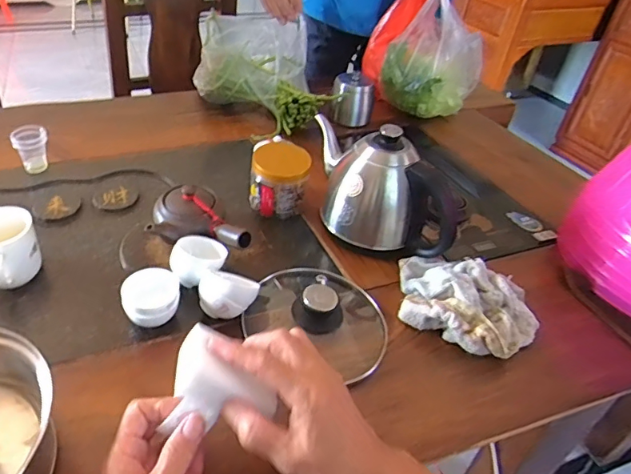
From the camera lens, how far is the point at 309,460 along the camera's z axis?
0.364 metres

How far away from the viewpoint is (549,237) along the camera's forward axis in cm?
75.4

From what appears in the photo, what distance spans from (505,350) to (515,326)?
0.032 meters

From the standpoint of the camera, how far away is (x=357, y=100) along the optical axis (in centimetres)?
90.4

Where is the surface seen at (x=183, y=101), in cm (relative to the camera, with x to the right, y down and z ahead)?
(-27.6, -28.3, 94.3)

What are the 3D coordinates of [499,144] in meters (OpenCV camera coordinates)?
(0.339, -0.179, 0.949)

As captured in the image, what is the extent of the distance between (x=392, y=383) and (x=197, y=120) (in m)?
0.629

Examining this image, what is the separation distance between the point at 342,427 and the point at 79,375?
10.61 inches

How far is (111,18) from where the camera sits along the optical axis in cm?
125.1

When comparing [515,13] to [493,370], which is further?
[515,13]

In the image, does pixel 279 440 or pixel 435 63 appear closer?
pixel 279 440

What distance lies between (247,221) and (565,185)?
51.1 cm

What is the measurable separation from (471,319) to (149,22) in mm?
1240

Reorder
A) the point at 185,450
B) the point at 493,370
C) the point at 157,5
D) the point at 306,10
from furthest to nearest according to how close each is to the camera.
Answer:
the point at 157,5 → the point at 306,10 → the point at 493,370 → the point at 185,450

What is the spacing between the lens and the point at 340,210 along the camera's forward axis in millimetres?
641

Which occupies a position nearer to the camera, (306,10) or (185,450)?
(185,450)

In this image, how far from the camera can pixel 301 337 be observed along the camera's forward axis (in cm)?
42.2

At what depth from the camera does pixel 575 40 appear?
2.361 meters

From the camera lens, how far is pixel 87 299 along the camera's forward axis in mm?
544

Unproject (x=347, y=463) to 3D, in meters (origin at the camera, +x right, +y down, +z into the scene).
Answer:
(0.019, 0.158, 0.367)

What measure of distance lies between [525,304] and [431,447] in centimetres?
21.9

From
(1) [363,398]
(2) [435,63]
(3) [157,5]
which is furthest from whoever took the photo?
(3) [157,5]

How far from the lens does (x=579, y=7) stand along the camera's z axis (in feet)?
6.637
